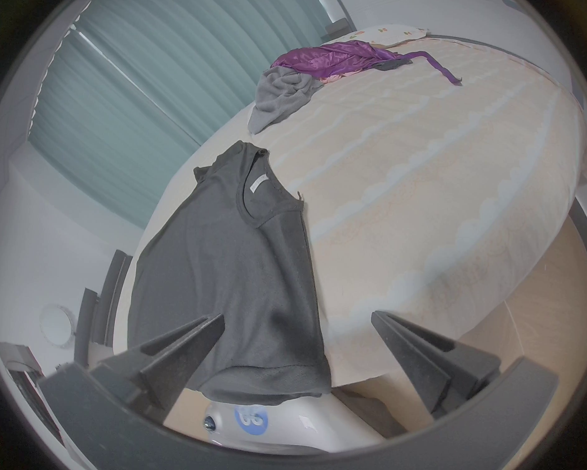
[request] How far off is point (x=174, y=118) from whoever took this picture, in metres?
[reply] The camera is 1.089 metres from point (x=174, y=118).
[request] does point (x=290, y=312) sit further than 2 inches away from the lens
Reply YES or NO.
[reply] YES
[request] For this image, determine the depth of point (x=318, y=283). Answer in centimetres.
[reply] Approximately 12.0 centimetres.
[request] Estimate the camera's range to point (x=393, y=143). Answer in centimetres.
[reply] Approximately 14.1 centimetres.
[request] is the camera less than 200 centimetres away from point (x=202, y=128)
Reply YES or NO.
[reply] YES
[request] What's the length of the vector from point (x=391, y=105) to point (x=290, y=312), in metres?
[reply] Close to 0.290 metres.
